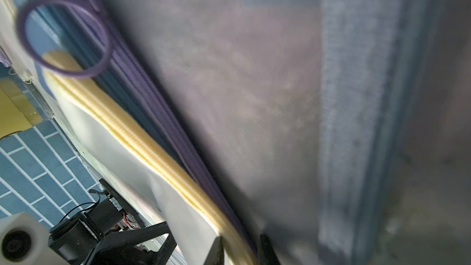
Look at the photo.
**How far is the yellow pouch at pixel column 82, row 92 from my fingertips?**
Something like 0.090 meters.

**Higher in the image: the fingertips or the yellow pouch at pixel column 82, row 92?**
The yellow pouch at pixel column 82, row 92 is higher in the image.

